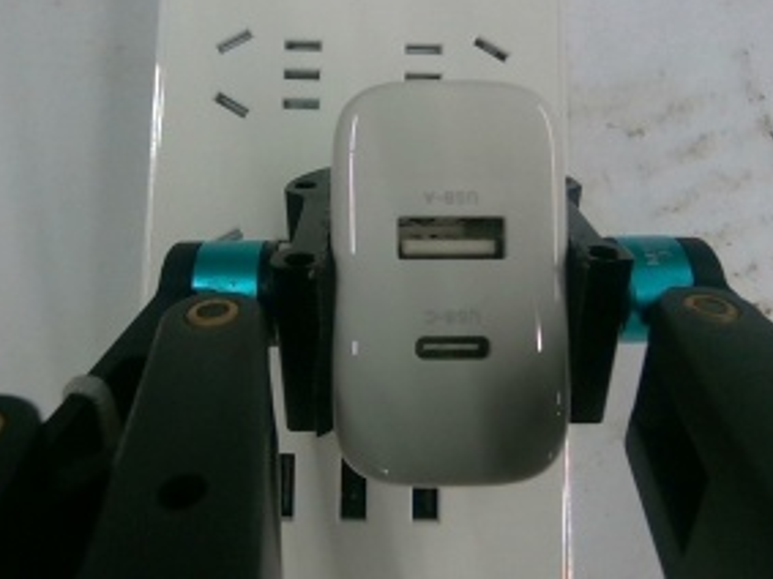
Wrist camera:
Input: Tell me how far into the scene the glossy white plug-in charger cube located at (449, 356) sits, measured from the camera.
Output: 8.6 centimetres
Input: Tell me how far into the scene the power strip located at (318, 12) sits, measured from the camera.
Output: 12.5 centimetres
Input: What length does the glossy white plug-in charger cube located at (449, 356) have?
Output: 6.0 centimetres
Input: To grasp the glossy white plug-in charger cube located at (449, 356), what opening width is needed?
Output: 3.3 centimetres
